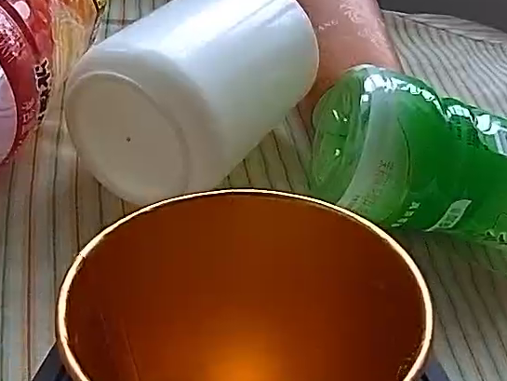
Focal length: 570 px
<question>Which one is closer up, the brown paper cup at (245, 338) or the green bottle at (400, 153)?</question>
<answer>brown paper cup</answer>
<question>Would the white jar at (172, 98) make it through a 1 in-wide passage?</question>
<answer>no</answer>
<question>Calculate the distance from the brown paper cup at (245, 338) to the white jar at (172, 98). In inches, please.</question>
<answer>3.4</answer>
